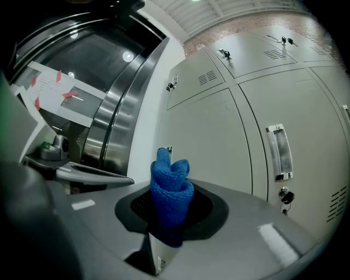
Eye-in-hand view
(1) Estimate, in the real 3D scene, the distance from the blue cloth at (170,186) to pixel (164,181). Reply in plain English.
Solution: ~0.7 cm
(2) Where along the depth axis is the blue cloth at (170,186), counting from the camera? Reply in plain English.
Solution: I'd estimate 6.5 cm.
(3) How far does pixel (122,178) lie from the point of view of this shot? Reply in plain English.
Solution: 10.7 cm or so.
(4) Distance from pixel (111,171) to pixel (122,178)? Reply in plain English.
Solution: Estimated: 13.9 cm.
